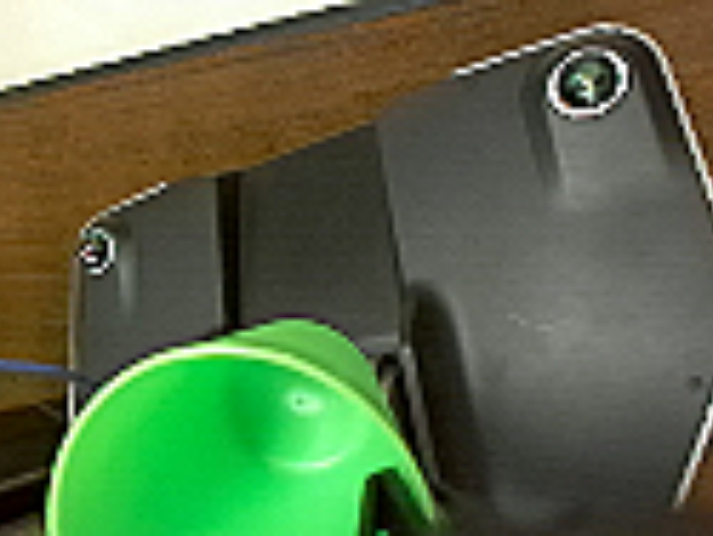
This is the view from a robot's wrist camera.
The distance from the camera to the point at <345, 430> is 176 millimetres.
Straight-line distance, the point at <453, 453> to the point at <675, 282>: 200 millimetres.
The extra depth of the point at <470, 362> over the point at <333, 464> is 233 millimetres.
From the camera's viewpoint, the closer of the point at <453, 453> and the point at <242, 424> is the point at <242, 424>.
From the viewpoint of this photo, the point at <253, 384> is 176 millimetres away.
